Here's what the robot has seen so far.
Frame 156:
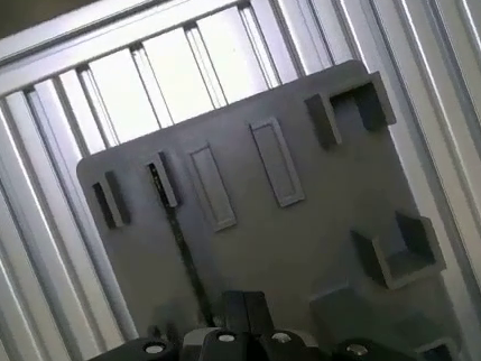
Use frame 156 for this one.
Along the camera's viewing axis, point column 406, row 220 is 29.1 centimetres out.
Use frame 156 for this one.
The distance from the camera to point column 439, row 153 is 31.5 centimetres.
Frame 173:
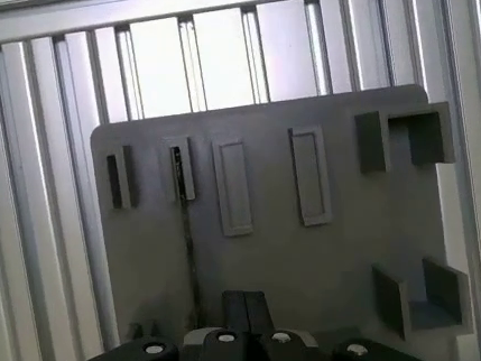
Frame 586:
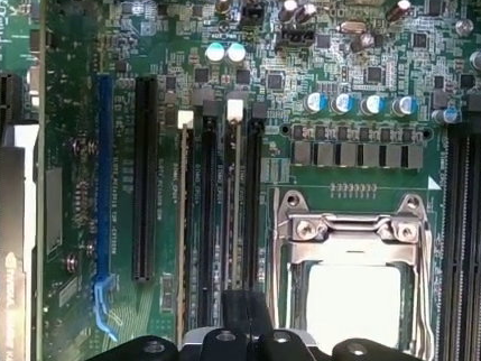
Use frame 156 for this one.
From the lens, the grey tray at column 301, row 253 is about 30.2 centimetres away.
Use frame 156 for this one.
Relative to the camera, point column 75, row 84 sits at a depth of 29.4 centimetres.
